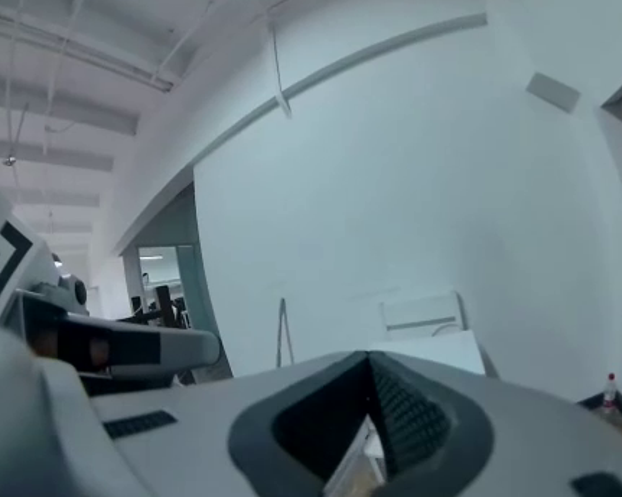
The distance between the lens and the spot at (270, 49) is 1212 millimetres.
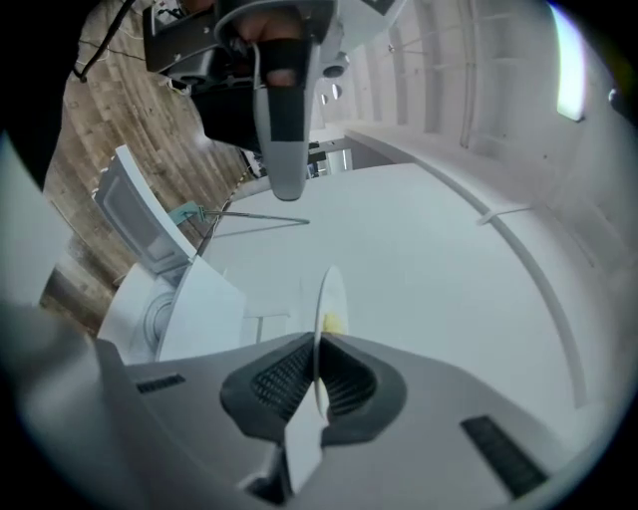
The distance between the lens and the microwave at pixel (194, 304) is 320 millimetres.
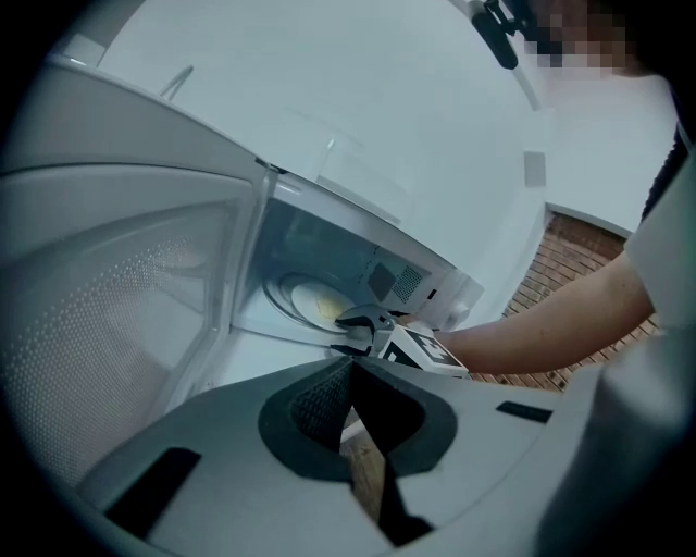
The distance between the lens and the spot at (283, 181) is 153 millimetres.
